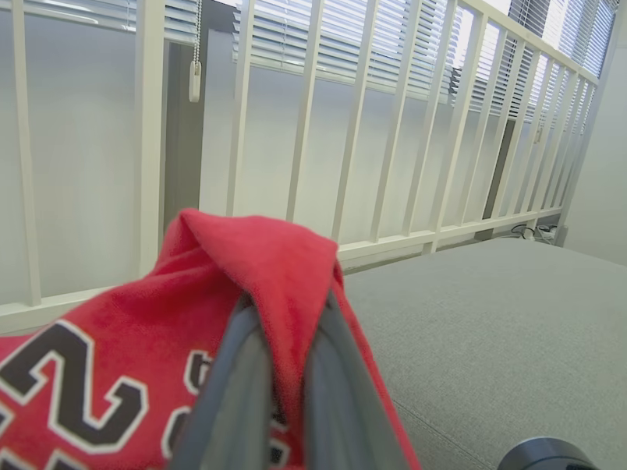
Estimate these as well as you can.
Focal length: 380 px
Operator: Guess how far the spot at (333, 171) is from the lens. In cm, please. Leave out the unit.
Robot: 128.7
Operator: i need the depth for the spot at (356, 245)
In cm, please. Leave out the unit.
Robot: 129.4
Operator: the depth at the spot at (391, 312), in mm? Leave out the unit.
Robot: 617
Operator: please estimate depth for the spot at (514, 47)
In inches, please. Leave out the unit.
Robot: 70.7
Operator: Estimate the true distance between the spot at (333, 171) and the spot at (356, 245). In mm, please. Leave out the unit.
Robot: 260
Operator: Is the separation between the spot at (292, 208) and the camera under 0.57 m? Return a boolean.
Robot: False
